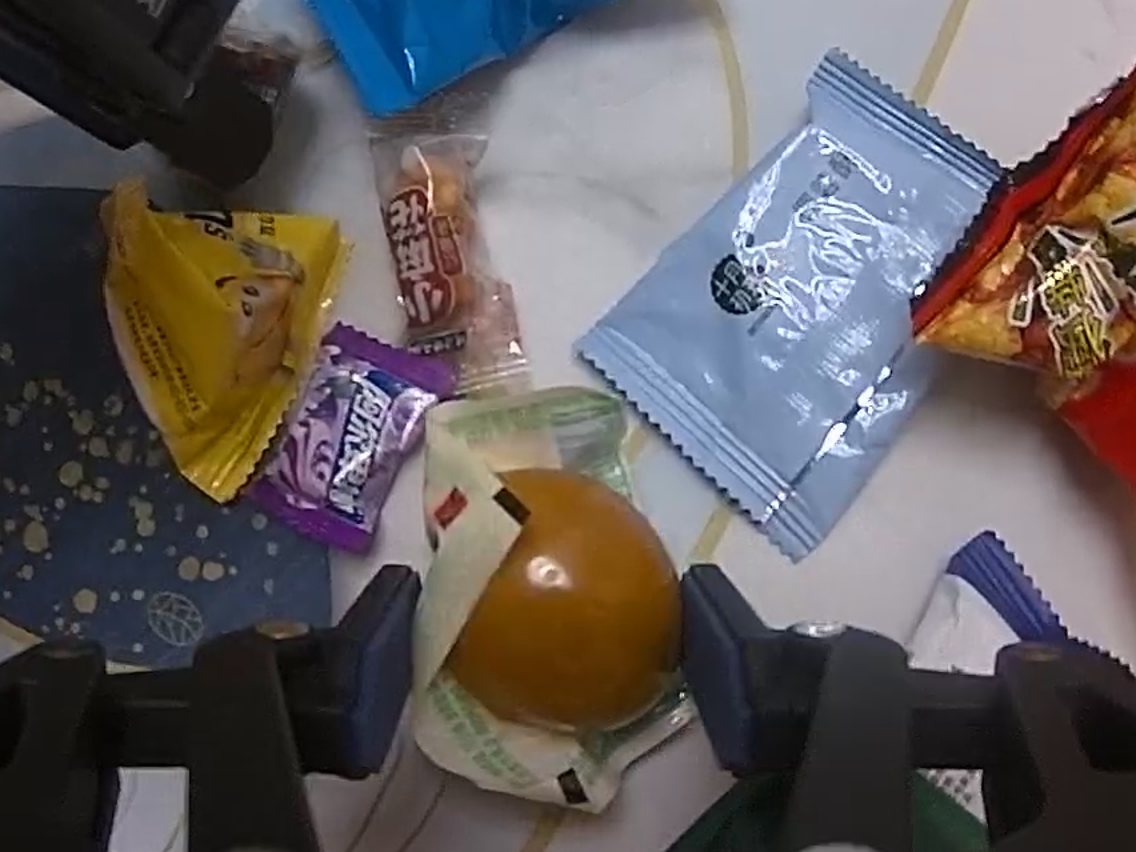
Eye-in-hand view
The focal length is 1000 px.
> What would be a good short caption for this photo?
Gripper reaching for a round item among snack packets
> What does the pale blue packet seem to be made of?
It seems to be made of thin, shiny plastic or foil film.
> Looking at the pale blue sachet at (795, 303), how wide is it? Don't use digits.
Six centimetres
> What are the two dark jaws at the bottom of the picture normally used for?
Gripping and picking up objects
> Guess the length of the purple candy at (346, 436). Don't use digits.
Four centimetres
